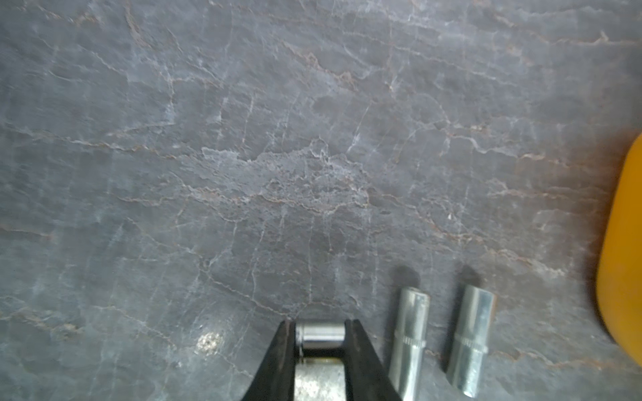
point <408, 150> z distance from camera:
13.2 centimetres
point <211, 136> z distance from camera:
12.7 centimetres
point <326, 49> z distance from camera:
13.6 centimetres
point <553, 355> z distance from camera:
12.5 centimetres
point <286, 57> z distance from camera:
13.4 centimetres
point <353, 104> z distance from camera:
13.3 centimetres
